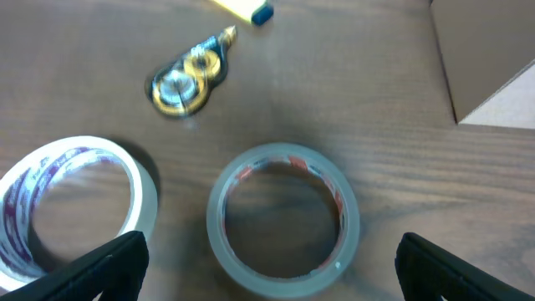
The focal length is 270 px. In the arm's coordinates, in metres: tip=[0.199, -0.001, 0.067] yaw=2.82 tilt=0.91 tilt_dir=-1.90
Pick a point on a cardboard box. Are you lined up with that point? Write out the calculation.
Cardboard box: pixel (483, 28)
Going straight down, the gripper lands at: (267, 262)
Offset right in the image ~ 0.145 m
Offset up in the image ~ 0.144 m
Image right, in the arm's axes = (cos(yaw), sin(yaw)) = (cos(2.82), sin(2.82)) = (-0.949, 0.316)
Image up, in the arm's axes = (-sin(yaw), cos(yaw)) = (-0.316, -0.949)
Move = offset right * image right + offset up * image up = 0.145 * (-0.949, 0.316) + 0.144 * (-0.316, -0.949) = (-0.183, -0.091) m
New position = tip + move = (0.199, -0.001) + (-0.183, -0.091) = (0.016, -0.092) m
Distance to move = sqrt((-0.183)**2 + (-0.091)**2) = 0.204 m
Lined up (within 0.02 m)? 0.204 >= 0.02, so no
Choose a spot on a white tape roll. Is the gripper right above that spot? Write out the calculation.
White tape roll: pixel (71, 153)
Going straight down, the gripper lands at: (267, 262)
Offset right in the image ~ -0.132 m
Offset up in the image ~ 0.066 m
Image right, in the arm's axes = (cos(yaw), sin(yaw)) = (cos(2.82), sin(2.82)) = (-0.949, 0.316)
Image up, in the arm's axes = (-sin(yaw), cos(yaw)) = (-0.316, -0.949)
Move = offset right * image right + offset up * image up = -0.132 * (-0.949, 0.316) + 0.066 * (-0.316, -0.949) = (0.104, -0.104) m
New position = tip + move = (0.199, -0.001) + (0.104, -0.104) = (0.303, -0.105) m
Distance to move = sqrt(0.104**2 + (-0.104)**2) = 0.147 m
Lined up (within 0.02 m)? 0.147 >= 0.02, so no
